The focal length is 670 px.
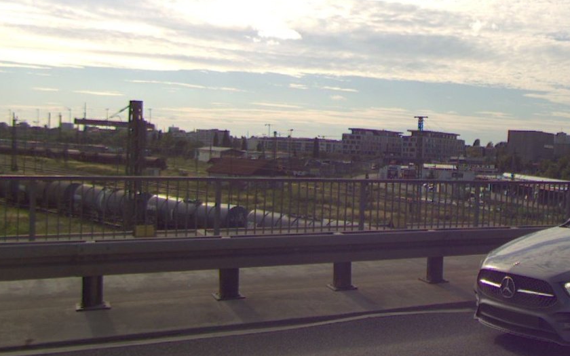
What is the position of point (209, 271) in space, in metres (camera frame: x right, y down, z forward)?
(-0.86, 1.06, 8.16)

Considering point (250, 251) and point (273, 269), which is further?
point (273, 269)

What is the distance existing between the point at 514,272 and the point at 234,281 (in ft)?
10.7

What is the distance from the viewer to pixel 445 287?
7.68 metres

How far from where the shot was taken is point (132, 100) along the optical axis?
2664 centimetres

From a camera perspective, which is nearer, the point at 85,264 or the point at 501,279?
the point at 501,279

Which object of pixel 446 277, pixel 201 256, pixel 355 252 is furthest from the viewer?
pixel 446 277

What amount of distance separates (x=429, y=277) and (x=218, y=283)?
8.47 ft

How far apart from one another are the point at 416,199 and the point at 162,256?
5.58 metres

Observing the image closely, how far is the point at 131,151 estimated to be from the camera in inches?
1065

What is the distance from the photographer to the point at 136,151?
26.7 m

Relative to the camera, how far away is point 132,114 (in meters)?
26.9

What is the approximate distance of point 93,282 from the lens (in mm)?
7021

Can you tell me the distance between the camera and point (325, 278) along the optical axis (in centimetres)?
777

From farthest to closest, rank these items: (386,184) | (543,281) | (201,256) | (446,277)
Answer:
(386,184), (446,277), (201,256), (543,281)

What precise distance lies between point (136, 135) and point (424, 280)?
66.7ft

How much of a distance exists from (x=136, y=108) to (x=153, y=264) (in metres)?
20.7

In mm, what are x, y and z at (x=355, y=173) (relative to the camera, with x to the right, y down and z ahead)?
(1148, -57, 10711)

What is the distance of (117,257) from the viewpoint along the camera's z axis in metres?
6.76

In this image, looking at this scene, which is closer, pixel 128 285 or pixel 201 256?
pixel 201 256

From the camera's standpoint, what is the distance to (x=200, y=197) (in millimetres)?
9914

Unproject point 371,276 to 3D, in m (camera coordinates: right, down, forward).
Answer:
(1.04, 1.14, 7.97)

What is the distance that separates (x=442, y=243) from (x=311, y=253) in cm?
171
